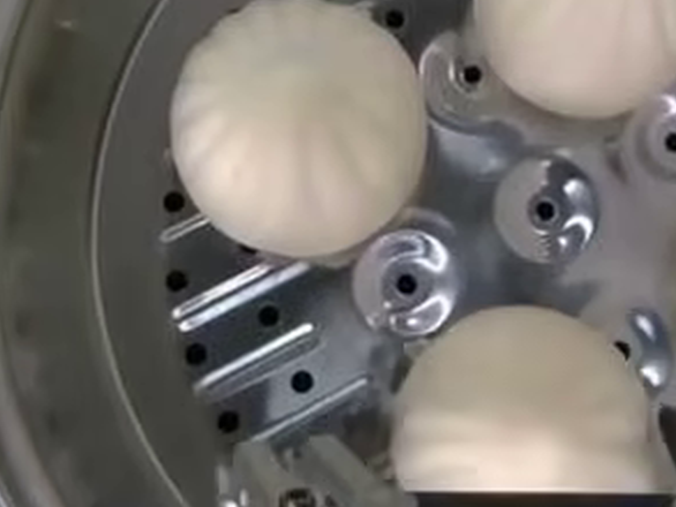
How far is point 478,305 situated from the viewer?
239mm

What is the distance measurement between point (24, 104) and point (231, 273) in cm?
7.5

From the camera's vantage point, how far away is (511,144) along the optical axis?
0.805ft

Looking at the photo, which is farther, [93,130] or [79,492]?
[93,130]

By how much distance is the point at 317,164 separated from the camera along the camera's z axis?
20.8 centimetres

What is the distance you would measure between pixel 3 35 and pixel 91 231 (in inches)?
2.42

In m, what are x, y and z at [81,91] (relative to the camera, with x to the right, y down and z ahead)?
(-0.071, -0.046, 0.231)

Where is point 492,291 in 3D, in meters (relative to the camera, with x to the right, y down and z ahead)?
(0.050, 0.012, 0.240)

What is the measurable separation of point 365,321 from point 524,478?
0.07 m

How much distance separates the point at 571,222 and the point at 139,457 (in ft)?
0.48

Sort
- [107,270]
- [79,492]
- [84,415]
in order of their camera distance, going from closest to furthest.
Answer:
[79,492], [84,415], [107,270]

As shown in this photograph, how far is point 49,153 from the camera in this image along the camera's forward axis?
221 millimetres

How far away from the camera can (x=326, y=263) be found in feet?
0.81

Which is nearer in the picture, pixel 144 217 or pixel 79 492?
pixel 79 492

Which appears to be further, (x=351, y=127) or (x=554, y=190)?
(x=554, y=190)

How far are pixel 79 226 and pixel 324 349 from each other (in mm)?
79

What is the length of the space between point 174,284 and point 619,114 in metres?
0.15

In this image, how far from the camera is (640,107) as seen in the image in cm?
24.3

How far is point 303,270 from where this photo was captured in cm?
24.6

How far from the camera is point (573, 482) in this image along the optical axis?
210mm

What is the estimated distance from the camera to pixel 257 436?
0.24m

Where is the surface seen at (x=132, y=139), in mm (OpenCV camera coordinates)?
(-61, -35, 248)

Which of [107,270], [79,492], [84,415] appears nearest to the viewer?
[79,492]
